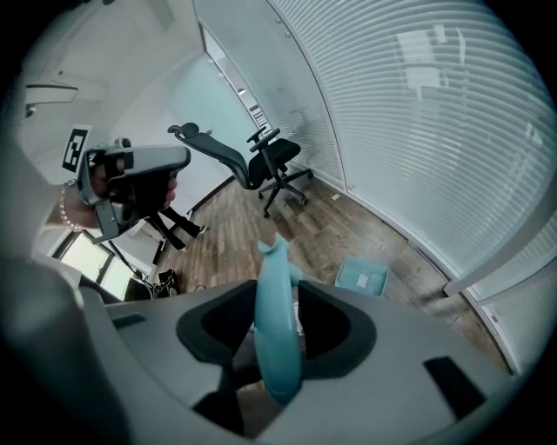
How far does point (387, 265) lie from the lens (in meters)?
0.56

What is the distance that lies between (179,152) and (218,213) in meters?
1.99

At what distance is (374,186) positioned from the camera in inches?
25.98

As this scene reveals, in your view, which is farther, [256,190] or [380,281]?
[256,190]

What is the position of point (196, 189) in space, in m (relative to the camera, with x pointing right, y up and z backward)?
(-1.705, 0.606, -2.420)

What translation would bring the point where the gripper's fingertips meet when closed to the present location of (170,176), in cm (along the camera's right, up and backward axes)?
(-13.3, 10.8, -2.9)

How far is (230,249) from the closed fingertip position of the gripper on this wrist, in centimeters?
127.2

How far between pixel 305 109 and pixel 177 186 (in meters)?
2.66

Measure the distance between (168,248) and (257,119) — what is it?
321.7 centimetres

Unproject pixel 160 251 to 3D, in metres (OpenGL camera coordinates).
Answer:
(-2.743, -0.760, -2.386)

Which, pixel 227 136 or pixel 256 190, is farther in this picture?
pixel 227 136

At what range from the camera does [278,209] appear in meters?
1.28

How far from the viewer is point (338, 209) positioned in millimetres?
946

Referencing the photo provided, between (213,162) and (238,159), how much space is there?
1.66 metres

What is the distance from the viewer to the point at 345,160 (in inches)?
30.15

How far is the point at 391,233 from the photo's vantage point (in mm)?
643

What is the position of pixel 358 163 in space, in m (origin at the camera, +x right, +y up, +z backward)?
(0.478, 0.332, -0.681)

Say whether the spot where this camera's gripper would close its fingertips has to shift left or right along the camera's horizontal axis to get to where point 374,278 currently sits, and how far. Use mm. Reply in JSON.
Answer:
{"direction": "right", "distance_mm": 511}

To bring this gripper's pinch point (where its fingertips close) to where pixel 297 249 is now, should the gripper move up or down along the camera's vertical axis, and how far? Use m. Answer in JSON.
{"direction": "down", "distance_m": 0.165}

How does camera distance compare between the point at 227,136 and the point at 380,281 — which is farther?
the point at 227,136

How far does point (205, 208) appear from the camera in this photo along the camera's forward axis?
2.39 metres

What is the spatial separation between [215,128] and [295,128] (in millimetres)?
1718

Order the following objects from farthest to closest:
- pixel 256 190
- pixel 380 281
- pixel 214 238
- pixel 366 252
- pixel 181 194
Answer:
pixel 181 194, pixel 256 190, pixel 214 238, pixel 366 252, pixel 380 281

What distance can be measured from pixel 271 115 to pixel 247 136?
1.13 m

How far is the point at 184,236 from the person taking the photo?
2.10 m

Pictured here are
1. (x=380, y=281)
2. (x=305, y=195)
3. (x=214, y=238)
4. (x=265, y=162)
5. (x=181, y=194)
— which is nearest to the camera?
(x=380, y=281)

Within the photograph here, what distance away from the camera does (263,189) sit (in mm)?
1506
